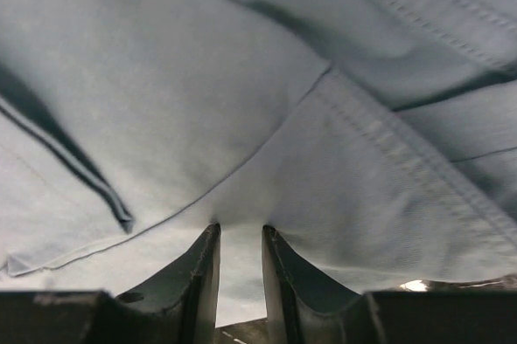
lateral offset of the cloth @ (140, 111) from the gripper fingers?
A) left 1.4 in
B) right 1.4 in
A) left 1.4 in

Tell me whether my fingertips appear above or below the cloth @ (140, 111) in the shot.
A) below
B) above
A) below

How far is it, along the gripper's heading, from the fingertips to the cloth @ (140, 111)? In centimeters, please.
2.0 cm.

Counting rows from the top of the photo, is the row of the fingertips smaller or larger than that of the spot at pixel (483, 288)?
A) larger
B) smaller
B) smaller

